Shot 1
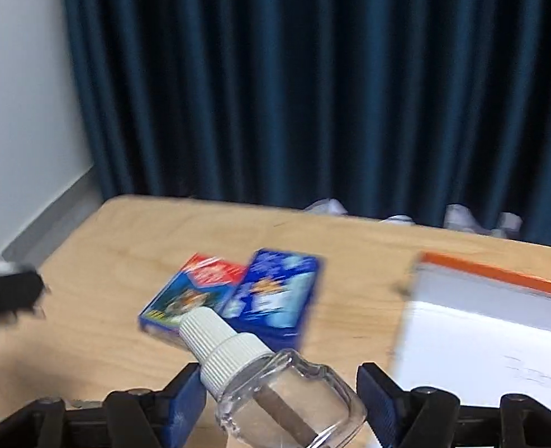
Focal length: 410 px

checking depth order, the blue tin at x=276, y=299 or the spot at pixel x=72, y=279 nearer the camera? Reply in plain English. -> The blue tin at x=276, y=299 is the nearer one.
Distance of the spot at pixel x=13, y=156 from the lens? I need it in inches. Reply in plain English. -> Roughly 39.8 in.
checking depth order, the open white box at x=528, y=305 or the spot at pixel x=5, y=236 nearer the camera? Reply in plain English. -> The open white box at x=528, y=305 sits closer.
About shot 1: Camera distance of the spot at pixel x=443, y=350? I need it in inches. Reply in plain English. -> Roughly 10.2 in from the viewpoint.
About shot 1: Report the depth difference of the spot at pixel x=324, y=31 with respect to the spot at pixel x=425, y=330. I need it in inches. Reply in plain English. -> Roughly 23.2 in farther from the camera.
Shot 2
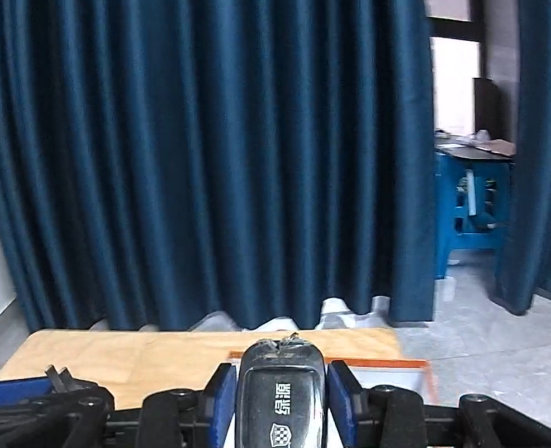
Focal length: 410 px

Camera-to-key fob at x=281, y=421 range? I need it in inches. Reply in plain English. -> Depth: 4.2 in.
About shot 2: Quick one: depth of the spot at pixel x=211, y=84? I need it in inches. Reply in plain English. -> 38.9 in from the camera.
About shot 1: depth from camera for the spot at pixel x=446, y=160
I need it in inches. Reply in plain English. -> It's about 34.7 in away.
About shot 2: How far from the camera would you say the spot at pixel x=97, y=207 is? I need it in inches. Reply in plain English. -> The depth is 41.7 in.
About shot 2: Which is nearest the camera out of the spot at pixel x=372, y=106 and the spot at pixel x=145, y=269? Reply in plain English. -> I'd say the spot at pixel x=372, y=106.
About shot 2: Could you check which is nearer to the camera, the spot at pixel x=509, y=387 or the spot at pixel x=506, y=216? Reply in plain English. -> The spot at pixel x=509, y=387, I think.
